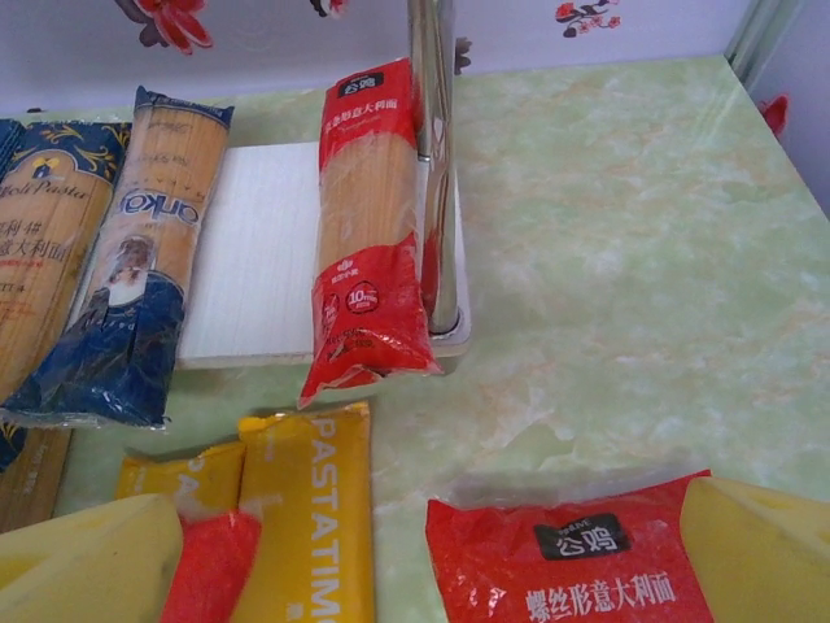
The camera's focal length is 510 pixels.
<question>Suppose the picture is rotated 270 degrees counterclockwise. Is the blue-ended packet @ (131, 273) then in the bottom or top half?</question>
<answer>Top.</answer>
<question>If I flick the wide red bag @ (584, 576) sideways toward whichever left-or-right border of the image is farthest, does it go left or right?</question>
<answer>Left.</answer>
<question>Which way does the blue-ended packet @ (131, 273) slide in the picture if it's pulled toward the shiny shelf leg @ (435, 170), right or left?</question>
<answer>Right.</answer>
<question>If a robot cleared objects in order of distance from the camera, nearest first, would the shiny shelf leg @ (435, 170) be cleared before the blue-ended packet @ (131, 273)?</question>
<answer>Yes.</answer>
